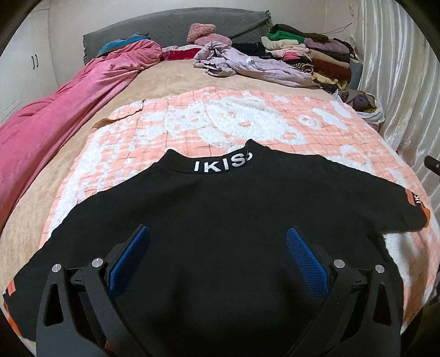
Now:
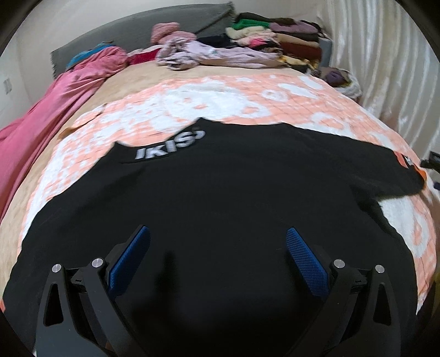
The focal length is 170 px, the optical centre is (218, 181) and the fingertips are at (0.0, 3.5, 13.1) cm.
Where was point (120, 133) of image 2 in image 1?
[166, 137]
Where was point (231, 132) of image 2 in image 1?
[276, 159]
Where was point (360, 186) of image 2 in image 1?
[369, 218]
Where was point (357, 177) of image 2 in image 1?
[369, 211]
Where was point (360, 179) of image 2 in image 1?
[371, 213]
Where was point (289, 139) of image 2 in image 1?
[320, 171]
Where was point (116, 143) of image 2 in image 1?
[171, 150]
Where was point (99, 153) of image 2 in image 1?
[147, 154]
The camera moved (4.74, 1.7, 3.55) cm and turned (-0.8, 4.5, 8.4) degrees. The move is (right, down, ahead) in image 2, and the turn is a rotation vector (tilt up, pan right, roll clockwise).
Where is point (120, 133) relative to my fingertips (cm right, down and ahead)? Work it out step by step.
Match in image 1: (166, 137)
Lens distortion: too large to triangulate
Depth by eye ~ 27.6 cm
Right of the camera ~ -18.7 cm
Down from the camera ~ -9.1 cm
Offset = (right, down, depth) - fingertips = (-18.7, -9.1, 27.6) - (0.0, 3.5, 13.1) = (-18.7, -12.6, 14.5) cm
Between the fingers? no
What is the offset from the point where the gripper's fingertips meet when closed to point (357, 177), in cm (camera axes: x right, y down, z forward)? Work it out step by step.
Match in image 1: (369, 211)
Lens distortion: too large to triangulate
Depth by eye ~ 16.5 cm
Right of the camera ~ 18.0 cm
Down from the camera ~ -0.5 cm
Offset = (right, down, depth) - fingertips = (18.0, -0.5, 16.5) - (0.0, 3.5, 13.1) = (18.0, -4.0, 3.4) cm
Between the fingers? no
